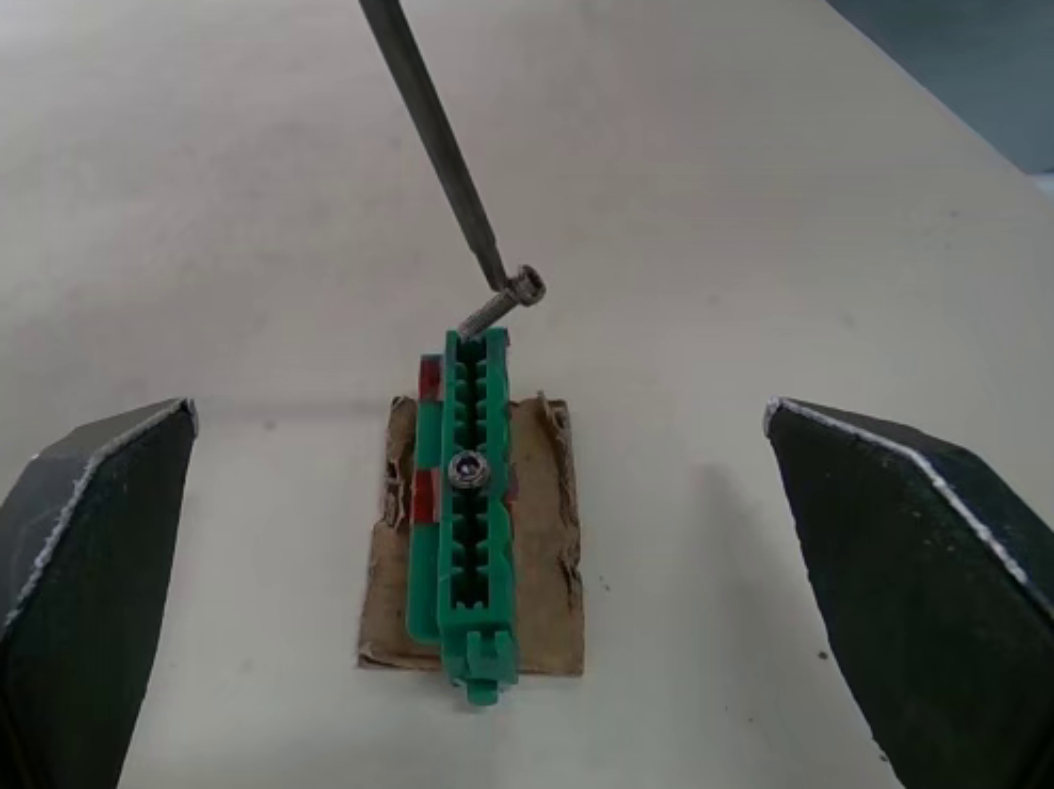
* **the screw seen at 525,291 z-depth:** 11 cm
* **longest side of the green block:** 5 cm
* **range to the green block:** 10 cm
